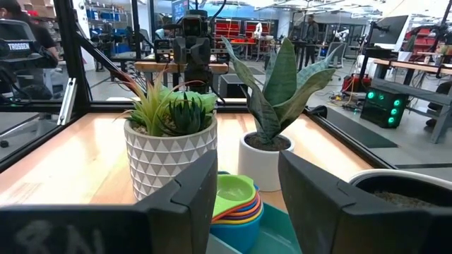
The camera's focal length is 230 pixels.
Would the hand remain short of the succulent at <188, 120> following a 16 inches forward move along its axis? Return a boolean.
False
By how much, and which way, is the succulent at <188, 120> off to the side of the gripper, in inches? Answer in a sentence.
Lining my fingers up with the succulent at <188, 120> takes a sideways move of 2.2 inches left.
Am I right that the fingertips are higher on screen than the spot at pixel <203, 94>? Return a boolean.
False.
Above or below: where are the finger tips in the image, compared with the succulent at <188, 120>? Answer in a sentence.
The finger tips appear below the succulent at <188, 120> in the image.
